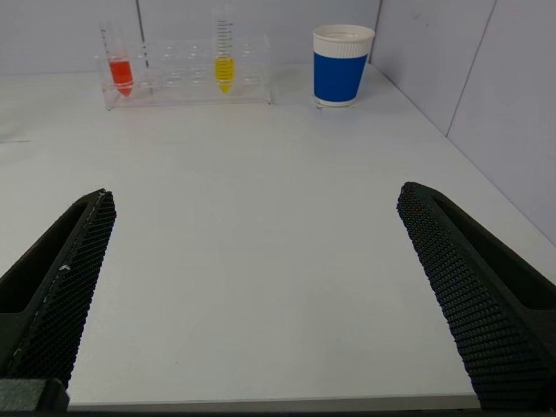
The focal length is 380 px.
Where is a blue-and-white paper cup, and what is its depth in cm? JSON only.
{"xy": [341, 41], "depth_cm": 45.4}
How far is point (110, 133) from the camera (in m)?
0.477
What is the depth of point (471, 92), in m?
0.395
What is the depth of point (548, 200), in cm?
30.3
